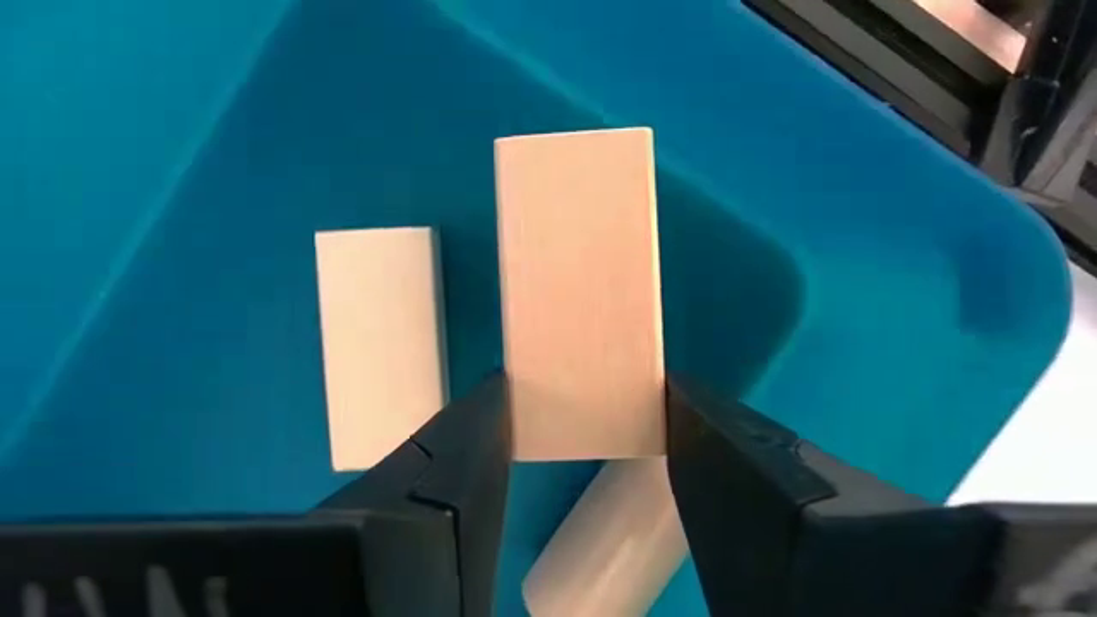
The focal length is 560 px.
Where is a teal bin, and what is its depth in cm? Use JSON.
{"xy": [223, 127], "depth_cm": 15.4}
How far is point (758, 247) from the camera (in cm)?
15.5
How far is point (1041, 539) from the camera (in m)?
0.036
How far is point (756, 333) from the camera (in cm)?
15.8
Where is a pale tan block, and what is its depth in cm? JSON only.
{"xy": [379, 275], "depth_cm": 14.0}
